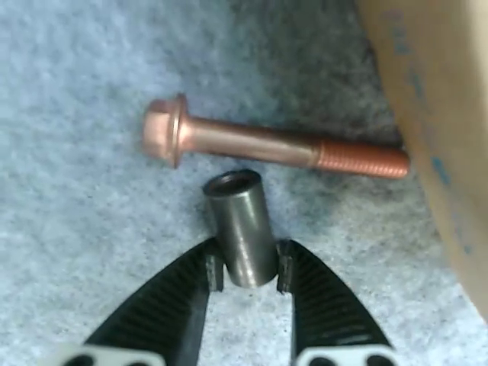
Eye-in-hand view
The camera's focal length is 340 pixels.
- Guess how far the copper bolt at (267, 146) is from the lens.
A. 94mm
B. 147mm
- A. 94mm
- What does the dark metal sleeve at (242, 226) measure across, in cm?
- 1.7cm.
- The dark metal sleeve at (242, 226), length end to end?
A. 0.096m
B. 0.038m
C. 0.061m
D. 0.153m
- B. 0.038m
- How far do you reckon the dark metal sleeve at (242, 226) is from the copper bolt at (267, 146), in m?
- 0.024m.
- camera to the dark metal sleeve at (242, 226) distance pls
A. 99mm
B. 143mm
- A. 99mm
